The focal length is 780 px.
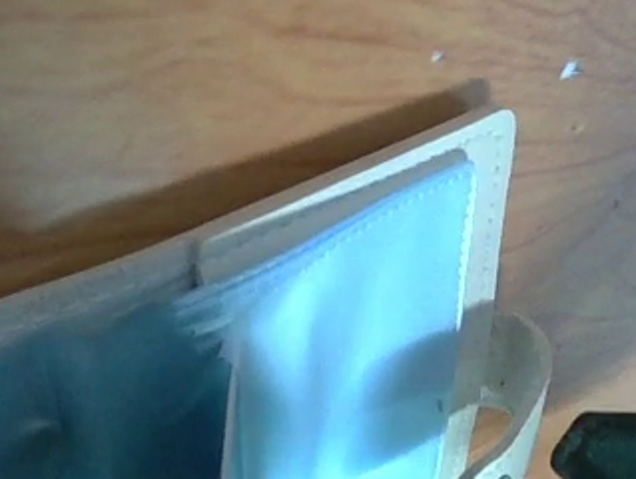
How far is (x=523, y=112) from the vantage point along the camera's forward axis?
12.8cm

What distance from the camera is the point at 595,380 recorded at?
0.204 meters

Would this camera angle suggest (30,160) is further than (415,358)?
No

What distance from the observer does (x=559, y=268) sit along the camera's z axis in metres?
0.161

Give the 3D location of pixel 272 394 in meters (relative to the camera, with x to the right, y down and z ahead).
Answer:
(-0.006, 0.019, 0.097)

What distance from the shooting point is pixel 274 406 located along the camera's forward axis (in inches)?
3.86

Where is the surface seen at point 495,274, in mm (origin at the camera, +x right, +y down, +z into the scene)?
(29, 6, 129)

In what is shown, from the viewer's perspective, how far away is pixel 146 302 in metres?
0.079

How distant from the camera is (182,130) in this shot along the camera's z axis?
0.266ft

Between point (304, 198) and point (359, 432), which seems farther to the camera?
point (359, 432)

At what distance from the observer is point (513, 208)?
0.137 meters

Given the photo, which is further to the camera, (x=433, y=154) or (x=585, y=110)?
(x=585, y=110)

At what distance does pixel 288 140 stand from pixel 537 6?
51 mm

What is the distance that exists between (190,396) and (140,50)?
0.038 m

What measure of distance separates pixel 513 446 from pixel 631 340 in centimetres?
10.4

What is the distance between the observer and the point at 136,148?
7.8cm

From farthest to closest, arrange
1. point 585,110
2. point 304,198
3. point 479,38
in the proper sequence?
point 585,110 → point 479,38 → point 304,198

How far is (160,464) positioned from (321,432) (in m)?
0.029

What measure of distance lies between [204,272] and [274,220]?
0.035 feet

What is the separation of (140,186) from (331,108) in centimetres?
2.7

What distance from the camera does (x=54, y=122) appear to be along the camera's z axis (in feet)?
0.231

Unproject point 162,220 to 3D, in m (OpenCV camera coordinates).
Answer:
(-0.017, -0.002, 0.083)

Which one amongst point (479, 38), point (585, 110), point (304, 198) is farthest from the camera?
point (585, 110)
